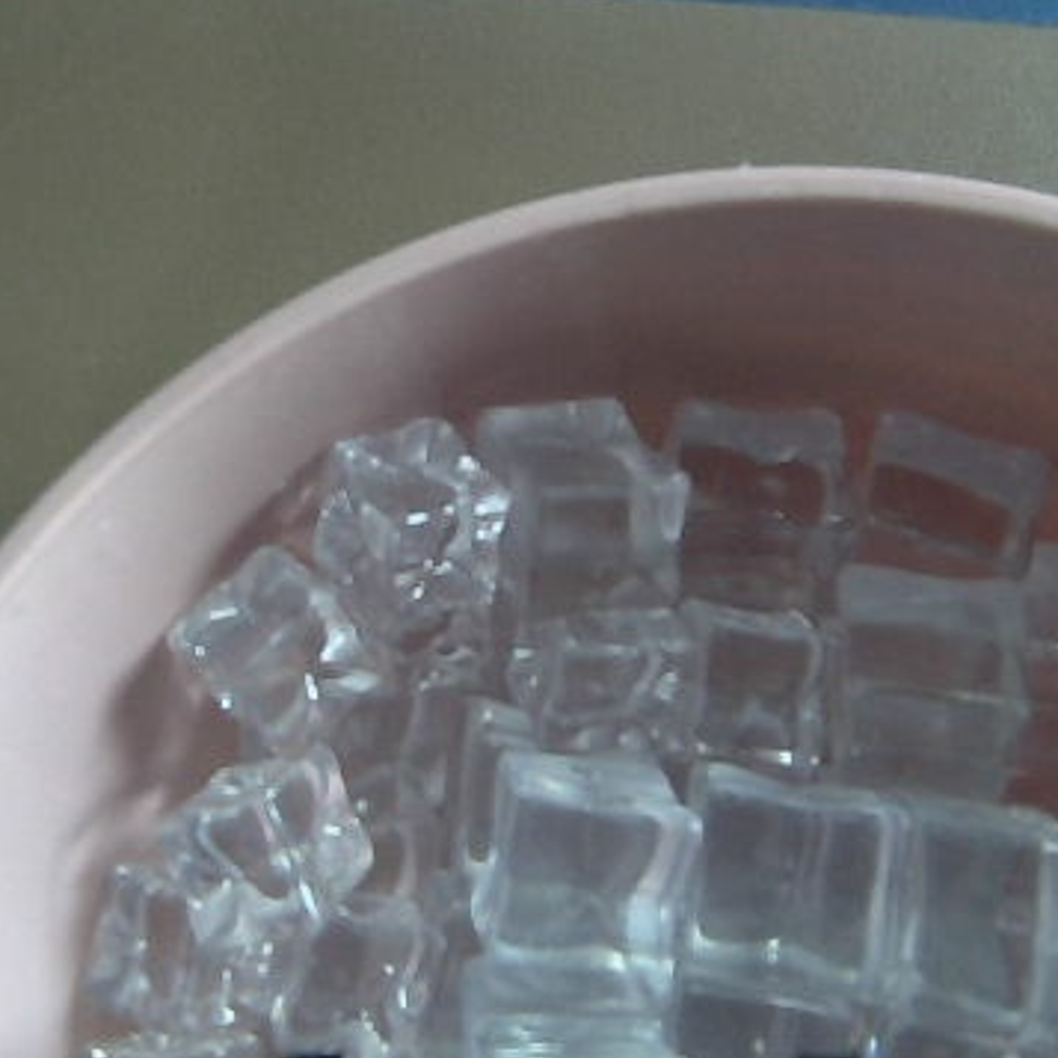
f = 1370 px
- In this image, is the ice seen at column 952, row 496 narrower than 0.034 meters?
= Yes.
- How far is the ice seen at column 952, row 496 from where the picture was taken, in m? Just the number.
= 0.183
